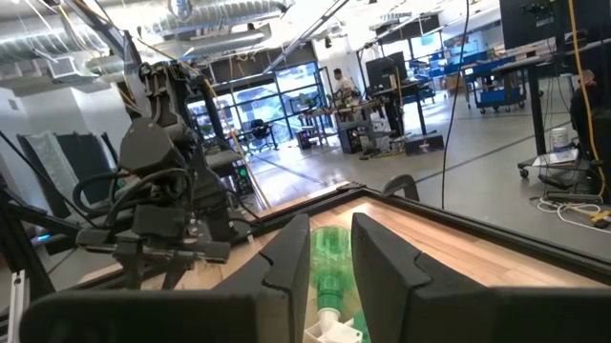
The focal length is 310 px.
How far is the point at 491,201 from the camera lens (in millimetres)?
2308

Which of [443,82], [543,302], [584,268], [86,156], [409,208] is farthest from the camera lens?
[443,82]

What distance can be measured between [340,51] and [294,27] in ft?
2.993

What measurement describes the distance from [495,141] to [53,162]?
17.875ft

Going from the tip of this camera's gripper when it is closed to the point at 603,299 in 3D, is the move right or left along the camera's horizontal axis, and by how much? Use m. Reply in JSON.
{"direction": "right", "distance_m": 0.025}

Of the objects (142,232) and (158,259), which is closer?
(142,232)

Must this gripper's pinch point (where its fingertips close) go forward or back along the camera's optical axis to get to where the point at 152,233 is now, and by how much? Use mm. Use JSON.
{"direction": "forward", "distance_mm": 248}

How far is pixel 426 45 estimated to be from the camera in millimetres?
5313

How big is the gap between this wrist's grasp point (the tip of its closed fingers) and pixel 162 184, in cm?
33.5

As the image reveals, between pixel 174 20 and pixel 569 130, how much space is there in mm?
4295

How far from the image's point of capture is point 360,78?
221.87 inches

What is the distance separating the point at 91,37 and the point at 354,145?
12.605ft

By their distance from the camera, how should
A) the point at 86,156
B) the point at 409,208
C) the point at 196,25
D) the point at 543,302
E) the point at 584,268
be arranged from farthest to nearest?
the point at 86,156 → the point at 196,25 → the point at 409,208 → the point at 584,268 → the point at 543,302

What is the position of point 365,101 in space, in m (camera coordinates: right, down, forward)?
(0.956, -1.083, 4.766)

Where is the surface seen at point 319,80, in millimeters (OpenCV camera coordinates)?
(295, -1644, 5578)

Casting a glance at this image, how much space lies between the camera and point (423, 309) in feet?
0.193

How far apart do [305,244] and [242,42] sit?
5271mm

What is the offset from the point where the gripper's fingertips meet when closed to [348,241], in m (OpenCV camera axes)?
(0.053, 0.078, 0.318)

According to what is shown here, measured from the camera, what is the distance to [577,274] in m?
0.349

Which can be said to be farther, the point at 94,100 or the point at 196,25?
the point at 94,100

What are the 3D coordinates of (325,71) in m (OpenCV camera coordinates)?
(0.398, -1.798, 5.572)

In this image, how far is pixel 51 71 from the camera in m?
3.884

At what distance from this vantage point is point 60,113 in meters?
4.350

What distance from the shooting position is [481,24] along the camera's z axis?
4.676 m

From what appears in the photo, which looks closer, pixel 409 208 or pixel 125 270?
pixel 125 270

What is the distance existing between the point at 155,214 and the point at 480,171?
3.175 meters

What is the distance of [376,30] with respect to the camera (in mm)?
5384
